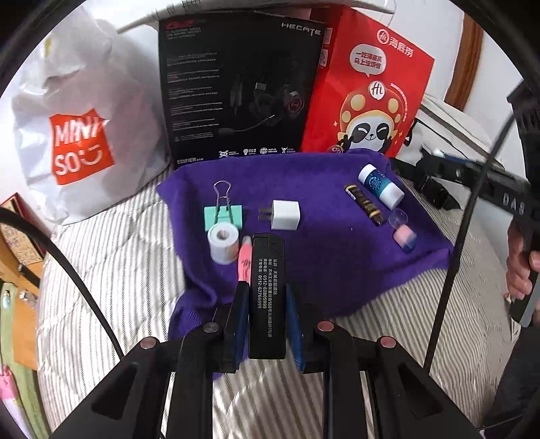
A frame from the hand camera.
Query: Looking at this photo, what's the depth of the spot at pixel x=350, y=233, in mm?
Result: Somewhere near 244 mm.
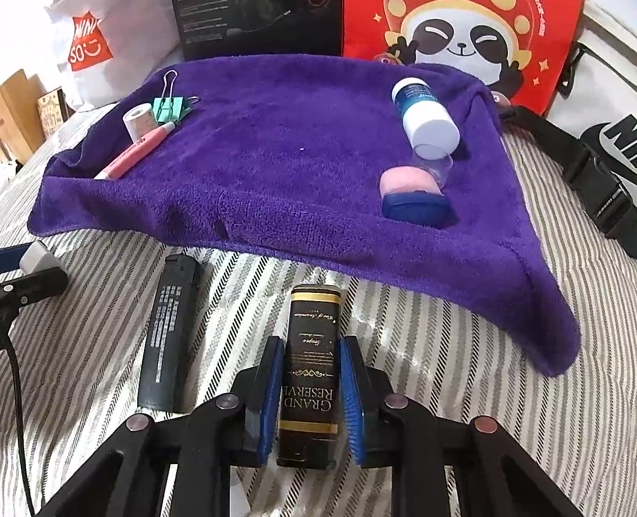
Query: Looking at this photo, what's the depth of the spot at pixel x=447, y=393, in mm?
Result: Somewhere near 112 mm.
